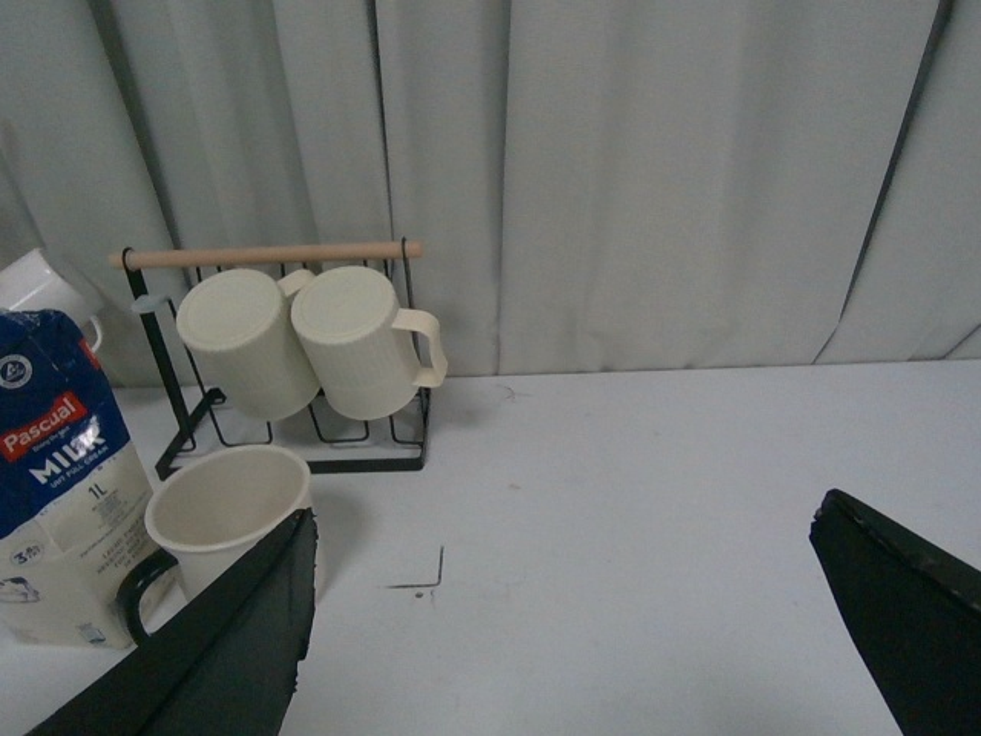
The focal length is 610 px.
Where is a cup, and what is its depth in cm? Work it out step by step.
Pixel: (353, 325)
Opposite edges: (339, 268), (403, 405)
Apparent size = √((403 − 339)² + (405 − 268)²) = 151 px
True size ≈ 11.2 cm
Depth = focal length × true size / apparent size = 610 × 11.2 / 151 = 45.2 cm
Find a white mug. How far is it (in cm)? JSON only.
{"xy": [32, 287], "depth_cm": 47.3}
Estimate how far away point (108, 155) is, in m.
0.486
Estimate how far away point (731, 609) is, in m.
0.390
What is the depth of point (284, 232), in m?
0.536
